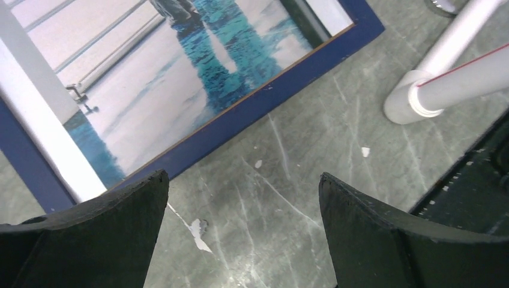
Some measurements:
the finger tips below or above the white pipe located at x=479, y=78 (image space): below
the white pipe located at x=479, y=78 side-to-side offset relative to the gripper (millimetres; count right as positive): 146
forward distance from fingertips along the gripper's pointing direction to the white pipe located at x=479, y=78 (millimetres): 53
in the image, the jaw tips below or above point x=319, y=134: below
